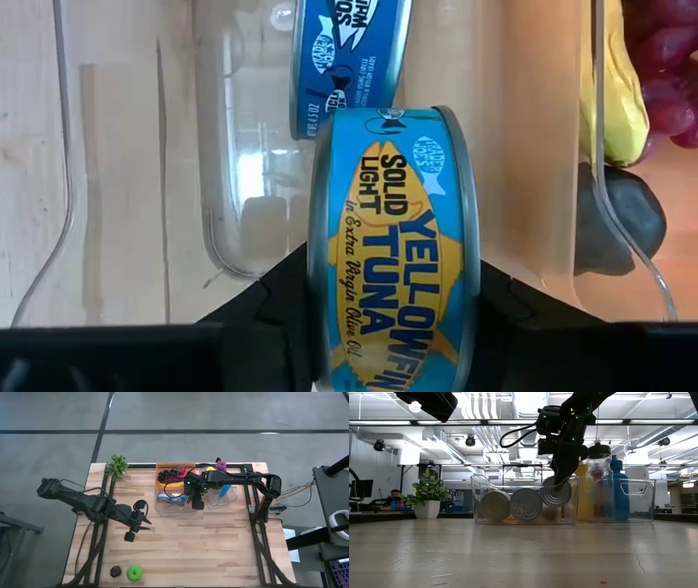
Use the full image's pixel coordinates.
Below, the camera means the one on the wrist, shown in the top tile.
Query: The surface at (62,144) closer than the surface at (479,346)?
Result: no
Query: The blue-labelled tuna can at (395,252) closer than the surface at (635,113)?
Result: yes
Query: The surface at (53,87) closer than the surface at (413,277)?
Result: no
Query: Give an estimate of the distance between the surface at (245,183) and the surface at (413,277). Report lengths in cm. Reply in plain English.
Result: The real-world distance between the surface at (245,183) and the surface at (413,277) is approximately 14.2 cm.
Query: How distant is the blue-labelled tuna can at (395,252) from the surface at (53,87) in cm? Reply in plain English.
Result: The straight-line distance between the surface at (53,87) and the blue-labelled tuna can at (395,252) is 21.1 cm.
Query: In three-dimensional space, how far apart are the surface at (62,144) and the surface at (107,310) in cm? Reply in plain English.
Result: A straight line from the surface at (62,144) to the surface at (107,310) would be 9.2 cm long.
